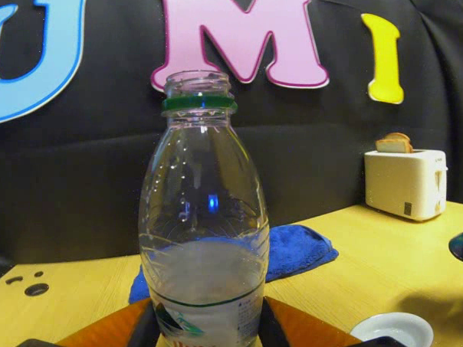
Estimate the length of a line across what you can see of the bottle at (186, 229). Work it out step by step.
Actual span ~ 5.5 cm
Edges: (139, 229), (268, 229)
Span in pixels = 268 - 139 = 129 px
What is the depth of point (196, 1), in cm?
31.0
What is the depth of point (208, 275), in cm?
9.2
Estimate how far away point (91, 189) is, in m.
0.39
